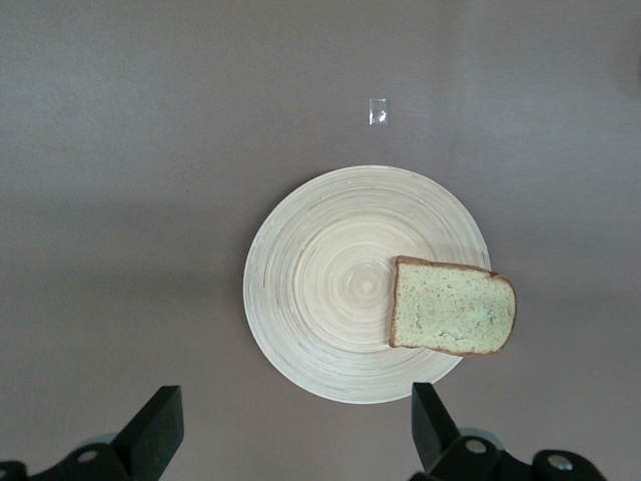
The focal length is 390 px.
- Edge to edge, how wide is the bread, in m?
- 0.139 m.
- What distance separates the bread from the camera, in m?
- 0.462 m.
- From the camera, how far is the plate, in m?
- 0.484 m.
